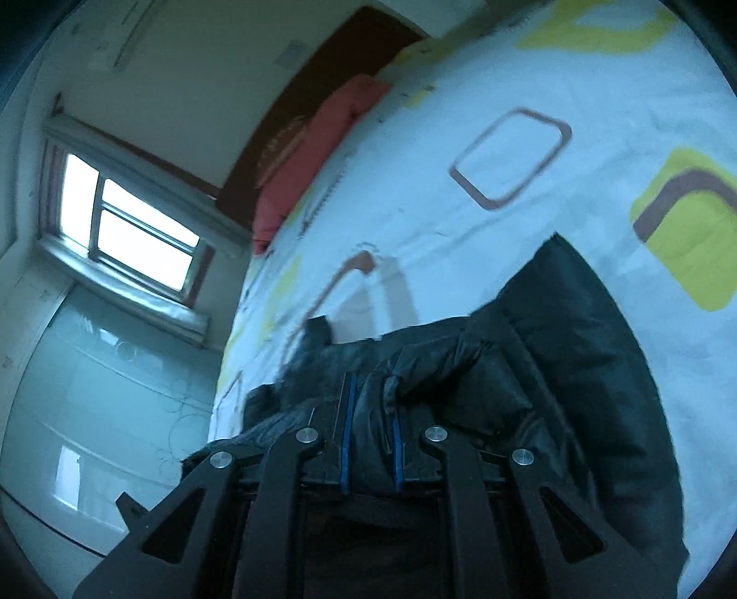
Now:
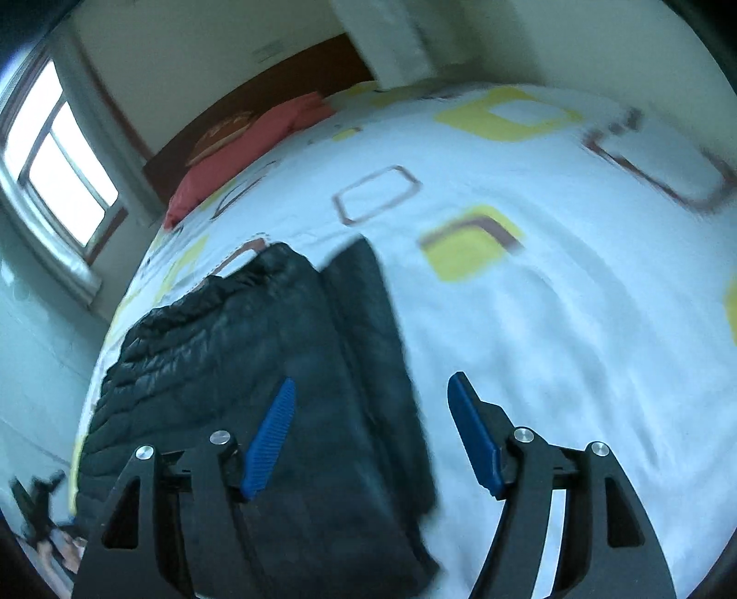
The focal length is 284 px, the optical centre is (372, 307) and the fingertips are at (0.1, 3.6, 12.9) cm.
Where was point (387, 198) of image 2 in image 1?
[535, 156]
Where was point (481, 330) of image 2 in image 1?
out of view
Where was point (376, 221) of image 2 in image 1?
[538, 195]
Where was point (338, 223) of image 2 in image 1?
[476, 208]
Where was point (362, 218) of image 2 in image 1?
[511, 193]
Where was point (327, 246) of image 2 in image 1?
[474, 249]
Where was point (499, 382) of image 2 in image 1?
out of view
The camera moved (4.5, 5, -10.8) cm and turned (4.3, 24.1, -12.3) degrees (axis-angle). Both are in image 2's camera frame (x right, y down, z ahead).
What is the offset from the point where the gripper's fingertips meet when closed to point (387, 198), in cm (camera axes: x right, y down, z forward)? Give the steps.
In image 1: (535, 156)
Lens distortion: too large to triangulate
Depth ≈ 32.3 cm
Right of the camera ≈ 1.8 cm
Down from the camera ≈ -13.2 cm
From the fingertips = (right, down, depth) - fingertips = (1.8, -13.2, 32.3) - (0.1, 3.6, 12.9) = (1.7, -16.8, 19.4) cm
Would closing now pinch that exact spot? no
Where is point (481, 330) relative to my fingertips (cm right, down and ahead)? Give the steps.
In image 1: out of view, so can't triangulate
Depth ≈ 17.3 cm
Right of the camera ≈ 7.0 cm
Down from the camera ≈ 1.4 cm
From the fingertips = (right, down, depth) - fingertips = (7.0, 1.4, 17.3) - (0.1, 3.6, 12.9) = (6.9, -2.2, 4.4) cm
Would closing now pinch that exact spot? no
